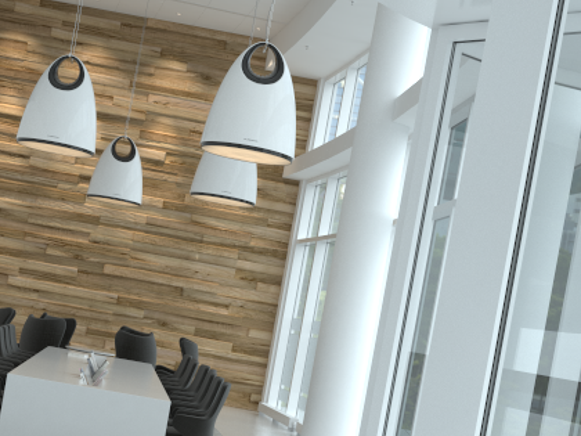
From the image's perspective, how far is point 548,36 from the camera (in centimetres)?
291

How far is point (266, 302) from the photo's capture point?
22426mm

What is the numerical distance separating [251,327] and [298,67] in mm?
4718

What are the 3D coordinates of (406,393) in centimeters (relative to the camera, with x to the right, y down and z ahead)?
(54, 83, 578)

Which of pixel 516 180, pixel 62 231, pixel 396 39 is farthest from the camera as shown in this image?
pixel 62 231

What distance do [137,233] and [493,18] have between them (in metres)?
19.5

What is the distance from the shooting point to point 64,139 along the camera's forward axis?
519 inches

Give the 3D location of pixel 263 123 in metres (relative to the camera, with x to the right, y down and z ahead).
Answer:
(-0.25, -0.83, 11.08)

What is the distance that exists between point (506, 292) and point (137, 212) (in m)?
19.7

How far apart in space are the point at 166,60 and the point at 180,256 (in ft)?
11.7

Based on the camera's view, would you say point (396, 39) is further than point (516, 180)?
Yes

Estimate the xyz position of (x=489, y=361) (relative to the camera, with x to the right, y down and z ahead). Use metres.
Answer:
(0.45, 0.33, 2.84)

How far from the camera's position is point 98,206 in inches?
875

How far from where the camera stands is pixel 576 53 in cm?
288

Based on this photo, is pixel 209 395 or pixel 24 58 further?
pixel 24 58

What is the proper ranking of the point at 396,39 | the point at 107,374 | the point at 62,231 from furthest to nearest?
the point at 62,231
the point at 396,39
the point at 107,374

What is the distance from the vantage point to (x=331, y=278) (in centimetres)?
1529

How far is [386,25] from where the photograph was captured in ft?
50.7

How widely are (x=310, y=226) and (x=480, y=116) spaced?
1918 centimetres

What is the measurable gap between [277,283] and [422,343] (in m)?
16.7

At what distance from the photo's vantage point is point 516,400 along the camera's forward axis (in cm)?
280

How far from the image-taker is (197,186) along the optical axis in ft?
52.4

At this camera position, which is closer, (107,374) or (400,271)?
(400,271)
